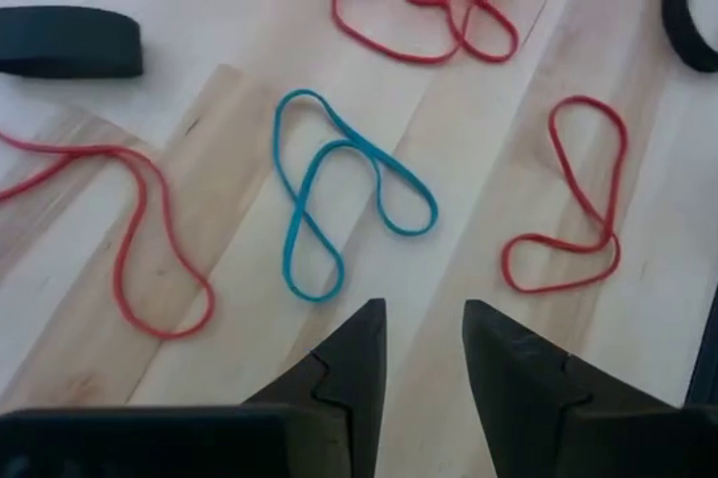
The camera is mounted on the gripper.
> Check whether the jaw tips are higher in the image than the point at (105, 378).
Yes
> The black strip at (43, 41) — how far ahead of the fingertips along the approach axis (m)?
Approx. 0.081 m
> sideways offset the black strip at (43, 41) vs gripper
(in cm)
14.1 cm to the left
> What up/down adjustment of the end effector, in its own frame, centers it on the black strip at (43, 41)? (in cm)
7.2 cm up
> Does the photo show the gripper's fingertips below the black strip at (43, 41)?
Yes
